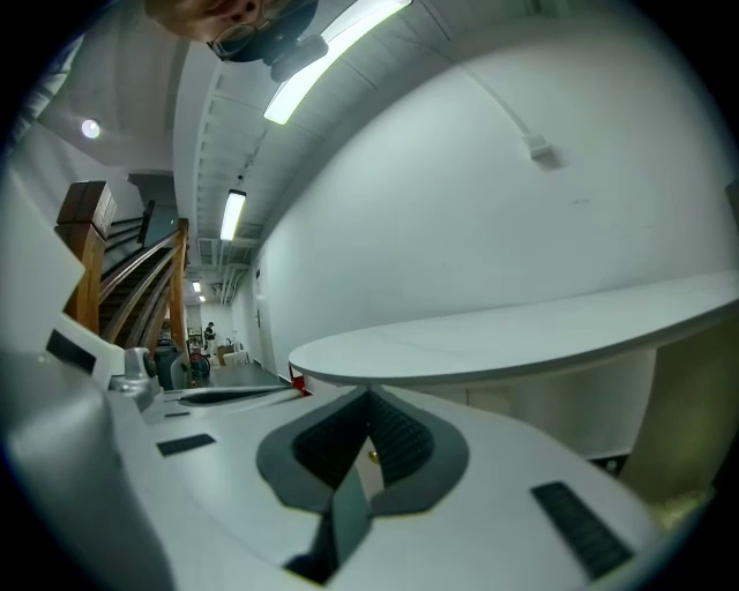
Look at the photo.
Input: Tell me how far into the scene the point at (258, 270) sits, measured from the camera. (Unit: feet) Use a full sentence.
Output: The distance from the camera to the point at (258, 270) comes out to 9.0 feet.
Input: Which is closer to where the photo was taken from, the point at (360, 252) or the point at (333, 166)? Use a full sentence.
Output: Between the point at (333, 166) and the point at (360, 252), the nearer to the camera turns out to be the point at (360, 252).
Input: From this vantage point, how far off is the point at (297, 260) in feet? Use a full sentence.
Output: Looking through the camera, the point at (297, 260) is about 5.4 feet away.
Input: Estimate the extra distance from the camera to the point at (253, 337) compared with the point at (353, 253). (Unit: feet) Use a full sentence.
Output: The difference in camera distance, the point at (253, 337) minus the point at (353, 253), is 7.1 feet.
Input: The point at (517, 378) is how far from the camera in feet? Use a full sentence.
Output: The point at (517, 378) sits 0.4 feet from the camera.
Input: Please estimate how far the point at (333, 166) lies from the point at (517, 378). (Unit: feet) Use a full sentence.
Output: Measured point to point, the point at (333, 166) and the point at (517, 378) are 5.5 feet apart.
